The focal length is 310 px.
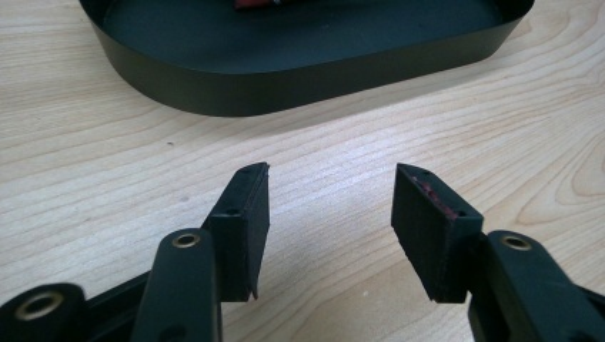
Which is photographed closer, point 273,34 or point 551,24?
point 273,34

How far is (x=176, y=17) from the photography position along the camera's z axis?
0.191 metres

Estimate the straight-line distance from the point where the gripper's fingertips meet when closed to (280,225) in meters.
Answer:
0.033

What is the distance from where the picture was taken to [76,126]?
146mm

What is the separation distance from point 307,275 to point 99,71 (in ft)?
0.496

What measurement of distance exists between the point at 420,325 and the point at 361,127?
9.9 centimetres

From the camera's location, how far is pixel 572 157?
7.11 inches

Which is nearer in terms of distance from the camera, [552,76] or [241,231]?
[241,231]

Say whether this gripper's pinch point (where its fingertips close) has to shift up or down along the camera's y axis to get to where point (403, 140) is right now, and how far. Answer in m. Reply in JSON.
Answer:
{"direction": "up", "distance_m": 0.024}

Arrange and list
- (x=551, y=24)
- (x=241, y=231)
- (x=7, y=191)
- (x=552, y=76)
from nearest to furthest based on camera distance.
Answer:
(x=241, y=231) < (x=7, y=191) < (x=552, y=76) < (x=551, y=24)

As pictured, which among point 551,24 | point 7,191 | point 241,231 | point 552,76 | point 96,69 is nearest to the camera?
point 241,231

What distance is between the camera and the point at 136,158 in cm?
14.1

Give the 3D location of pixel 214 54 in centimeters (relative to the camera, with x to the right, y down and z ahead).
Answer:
(-5.1, -6.8, 17.9)

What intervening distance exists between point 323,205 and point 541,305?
9.7 centimetres

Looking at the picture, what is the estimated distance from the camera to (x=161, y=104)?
0.159 m

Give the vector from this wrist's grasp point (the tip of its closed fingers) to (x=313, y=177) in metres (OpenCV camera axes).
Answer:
(-0.005, -0.005, 0.036)

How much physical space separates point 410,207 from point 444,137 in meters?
0.101

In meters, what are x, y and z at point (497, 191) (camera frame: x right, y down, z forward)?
(0.101, 0.011, 0.161)

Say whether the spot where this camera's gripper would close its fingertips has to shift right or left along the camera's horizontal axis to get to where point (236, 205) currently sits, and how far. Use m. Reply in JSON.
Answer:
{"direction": "left", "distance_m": 0.026}

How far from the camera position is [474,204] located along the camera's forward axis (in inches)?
6.08

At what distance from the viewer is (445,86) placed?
0.197 metres

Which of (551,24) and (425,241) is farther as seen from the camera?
(551,24)

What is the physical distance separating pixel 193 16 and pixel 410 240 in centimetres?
18.7

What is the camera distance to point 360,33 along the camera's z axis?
20.8 cm

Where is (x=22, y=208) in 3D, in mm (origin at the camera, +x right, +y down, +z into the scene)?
(-113, 15, 123)

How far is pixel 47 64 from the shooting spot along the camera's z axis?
0.531 feet

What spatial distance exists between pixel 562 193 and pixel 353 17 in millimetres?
167
